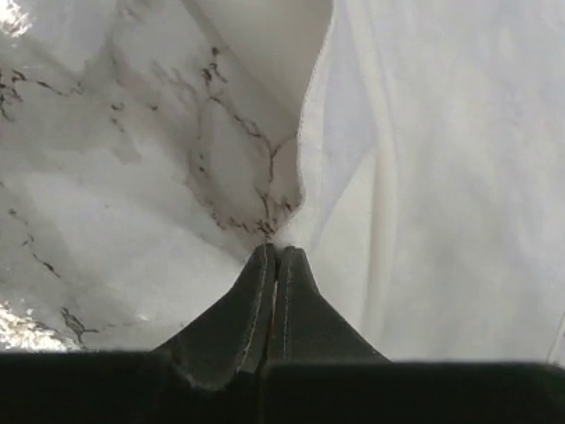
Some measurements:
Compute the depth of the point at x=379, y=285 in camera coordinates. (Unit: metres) 0.311 m
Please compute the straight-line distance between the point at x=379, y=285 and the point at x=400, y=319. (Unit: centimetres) 3.3 cm
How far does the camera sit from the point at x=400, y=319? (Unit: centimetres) 32.9 cm
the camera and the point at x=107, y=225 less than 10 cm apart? no
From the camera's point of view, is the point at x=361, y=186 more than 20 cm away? yes
